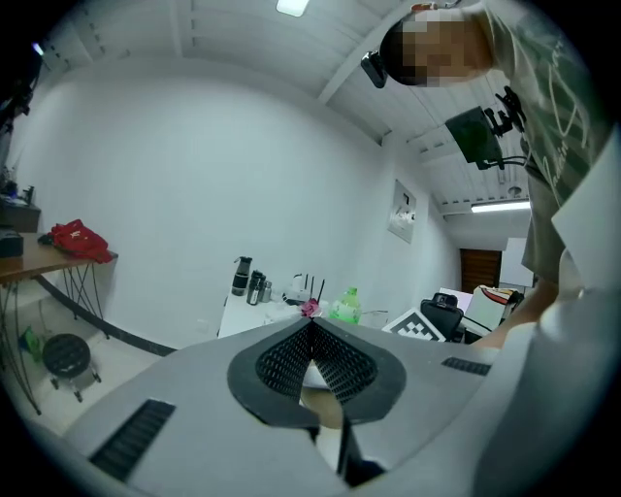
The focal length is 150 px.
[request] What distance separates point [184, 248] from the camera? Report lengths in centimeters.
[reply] Approximately 83.6 centimeters.
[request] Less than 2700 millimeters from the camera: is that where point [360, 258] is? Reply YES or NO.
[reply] YES
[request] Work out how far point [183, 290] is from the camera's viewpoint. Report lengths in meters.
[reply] About 0.840 meters from the camera.
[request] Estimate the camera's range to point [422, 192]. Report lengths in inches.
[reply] I'd estimate 63.2 inches.
